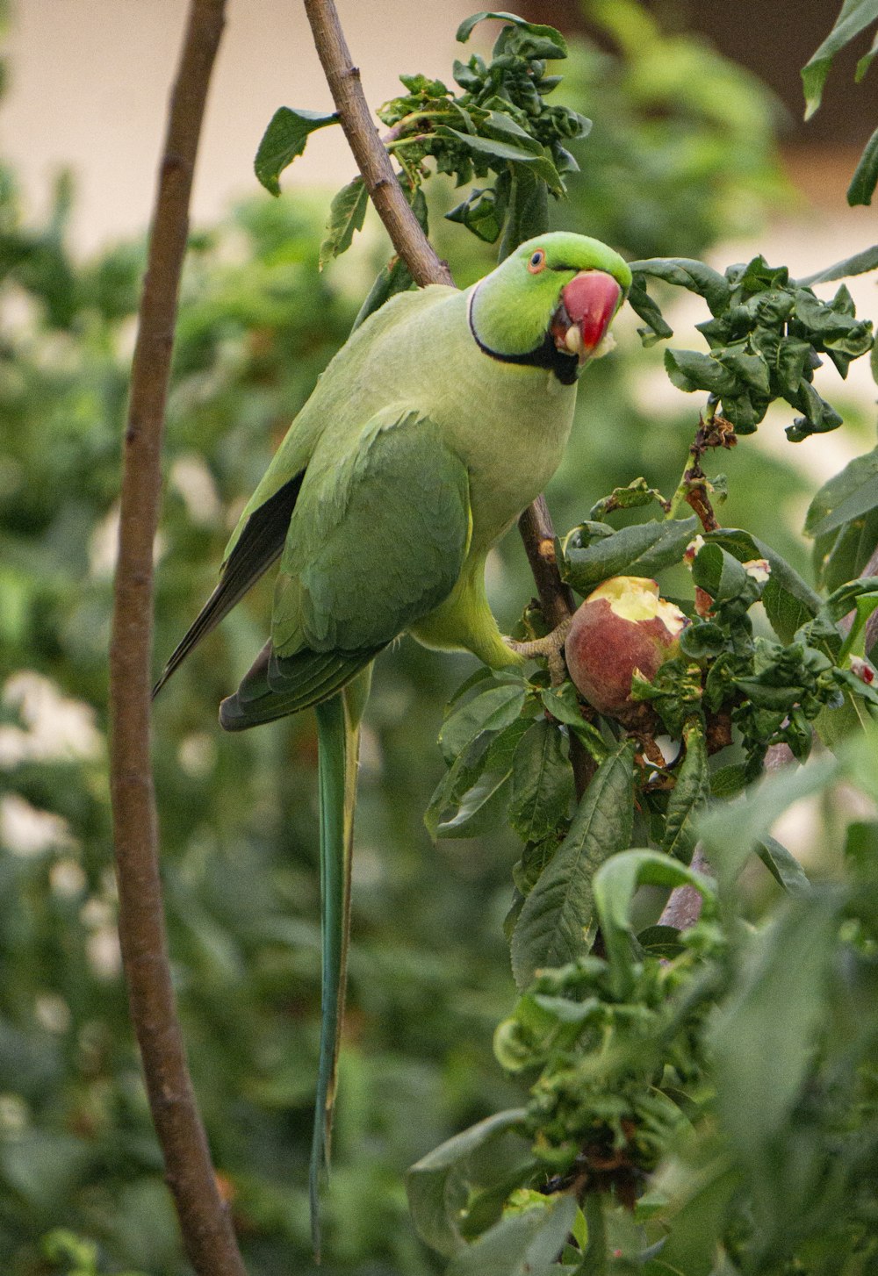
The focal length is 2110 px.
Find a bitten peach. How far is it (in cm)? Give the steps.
Location: (621, 641)
Opposite edges: (588, 702), (653, 581)
Apparent size = sqrt((653 - 588)^2 + (702 - 581)^2) = 137 px
Actual size ≈ 5.0 cm
Depth = focal length * actual size / apparent size = 2110 * 5.0 / 137 = 77.0 cm
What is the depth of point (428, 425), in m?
0.906
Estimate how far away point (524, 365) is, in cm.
90.1
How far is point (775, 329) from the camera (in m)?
0.744
